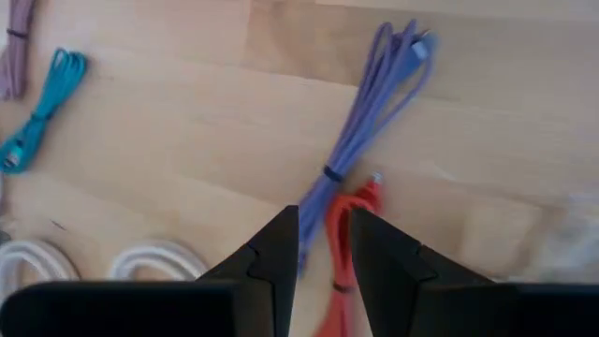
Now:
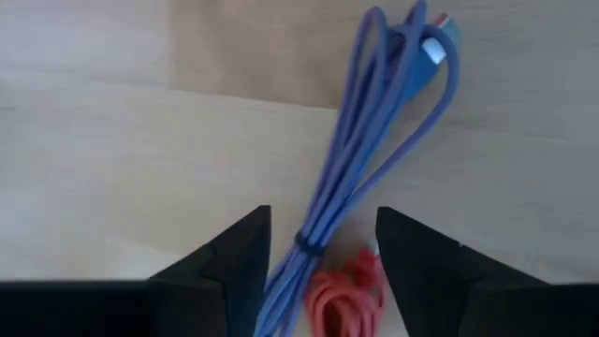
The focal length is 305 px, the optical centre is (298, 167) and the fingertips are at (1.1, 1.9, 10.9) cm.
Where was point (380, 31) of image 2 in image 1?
[387, 36]
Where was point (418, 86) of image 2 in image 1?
[408, 72]
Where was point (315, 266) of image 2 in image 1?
[335, 188]
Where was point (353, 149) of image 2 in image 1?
[365, 112]
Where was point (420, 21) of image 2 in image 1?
[412, 31]
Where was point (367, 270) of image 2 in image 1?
[371, 192]
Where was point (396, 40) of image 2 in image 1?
[396, 43]
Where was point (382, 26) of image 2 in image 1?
[389, 33]
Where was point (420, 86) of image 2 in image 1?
[409, 72]
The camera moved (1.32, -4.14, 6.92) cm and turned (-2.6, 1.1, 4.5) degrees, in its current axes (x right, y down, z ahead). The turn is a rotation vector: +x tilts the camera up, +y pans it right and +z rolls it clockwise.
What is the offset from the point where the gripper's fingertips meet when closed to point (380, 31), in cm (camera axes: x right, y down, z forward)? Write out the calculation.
In image 1: (387, 36)
Lens distortion: small
Without the rotation = (387, 36) rotated by (2.6, -1.1, -4.5) degrees = (371, 13)
Shift in y = 13 − 31 = -18 px
Pixels from centre = 13 − 167 = -154 px
Depth = (focal length × move down − pixels from centre × move ahead) ÷ shift = (305 × (-4.14) − (-154) × 6.92) ÷ (-18) = (-1262.7 − (-1065.68)) ÷ (-18) = -197.02 ÷ (-18) = 10.9 cm
Right of the camera = (x − centre x) × depth ÷ focal length = (380 − 298) × 10.9 ÷ 305 = 2.9 cm
Down from the camera = (y − centre y) × depth ÷ focal length = (31 − 167) × 10.9 ÷ 305 = -4.9 cm
From the fingertips = (right, down, depth) − fingertips = (2.9, -4.9, 10.9) − (1.1, 1.9, 10.9) = (1.8, -6.8, 0.0) cm
Between the fingers? no
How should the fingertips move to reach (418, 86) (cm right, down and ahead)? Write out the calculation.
In image 1: (408, 72)
Lens distortion: small
Without the rotation = (408, 72) rotated by (2.6, -1.1, -4.5) degrees = (395, 49)
Shift in y = 49 − 86 = -37 px
Pixels from centre = 49 − 167 = -118 px
Depth = (focal length × move down − pixels from centre × move ahead) ÷ shift = (305 × (-4.14) − (-118) × 6.92) ÷ (-37) = (-1262.7 − (-816.56)) ÷ (-37) = -446.14 ÷ (-37) = 12.1 cm
Right of the camera = (x − centre x) × depth ÷ focal length = (418 − 298) × 12.1 ÷ 305 = 4.8 cm
Down from the camera = (y − centre y) × depth ÷ focal length = (86 − 167) × 12.1 ÷ 305 = -3.2 cm
From the fingertips = (right, down, depth) − fingertips = (4.8, -3.2, 12.1) − (1.1, 1.9, 10.9) = (3.7, -5.1, 1.2) cm
Between the fingers? no
